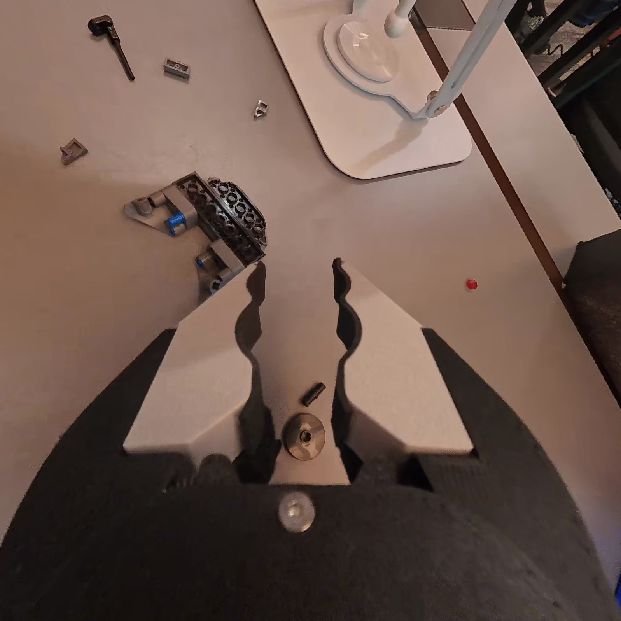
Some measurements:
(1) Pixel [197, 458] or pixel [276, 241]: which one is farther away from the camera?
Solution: The farther one is pixel [276, 241].
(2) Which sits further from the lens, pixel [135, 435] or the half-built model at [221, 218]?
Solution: Looks like the half-built model at [221, 218].
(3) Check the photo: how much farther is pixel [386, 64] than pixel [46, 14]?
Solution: Roughly 90 millimeters farther from the camera.
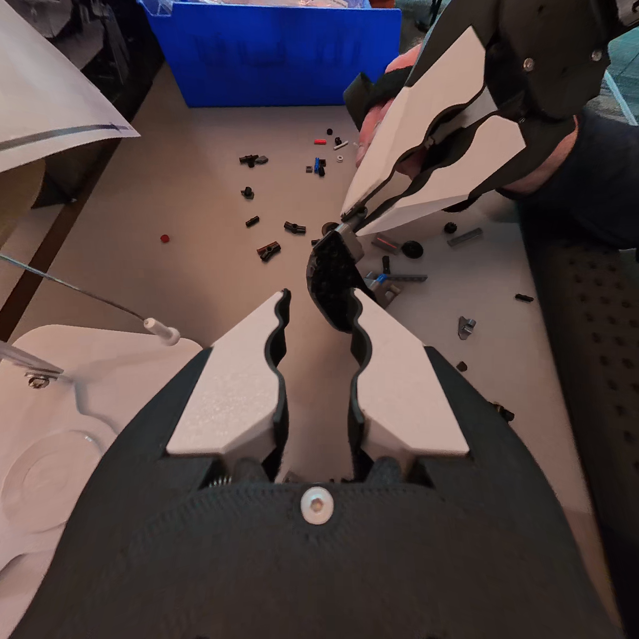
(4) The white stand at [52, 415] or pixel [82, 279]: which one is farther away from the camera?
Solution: The farther one is pixel [82, 279].
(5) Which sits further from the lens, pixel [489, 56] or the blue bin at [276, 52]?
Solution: Looks like the blue bin at [276, 52].
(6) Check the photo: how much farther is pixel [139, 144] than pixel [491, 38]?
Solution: Roughly 202 millimeters farther from the camera.
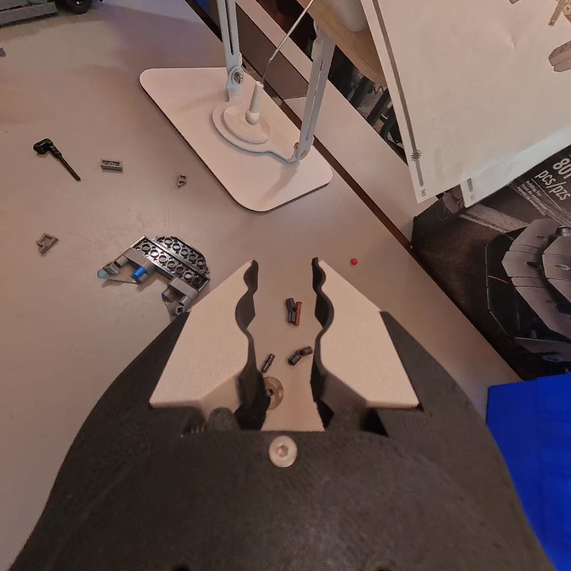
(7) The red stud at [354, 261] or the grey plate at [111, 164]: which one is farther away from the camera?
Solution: The farther one is the red stud.
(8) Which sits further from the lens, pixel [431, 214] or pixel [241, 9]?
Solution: Looks like pixel [241, 9].
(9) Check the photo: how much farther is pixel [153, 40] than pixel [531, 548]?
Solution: Roughly 276 millimeters farther from the camera.
